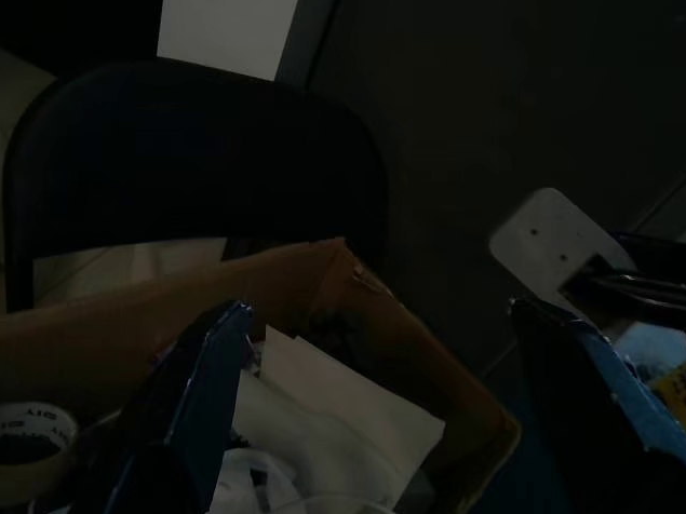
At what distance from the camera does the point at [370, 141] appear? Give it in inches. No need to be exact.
approximately 23 in

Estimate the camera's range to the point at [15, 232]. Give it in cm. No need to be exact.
approximately 40 cm

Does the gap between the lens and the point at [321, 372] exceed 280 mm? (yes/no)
yes

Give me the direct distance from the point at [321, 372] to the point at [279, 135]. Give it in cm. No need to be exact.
approximately 26 cm

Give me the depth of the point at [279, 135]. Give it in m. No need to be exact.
approximately 0.50 m

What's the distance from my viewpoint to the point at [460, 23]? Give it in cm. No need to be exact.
approximately 53 cm

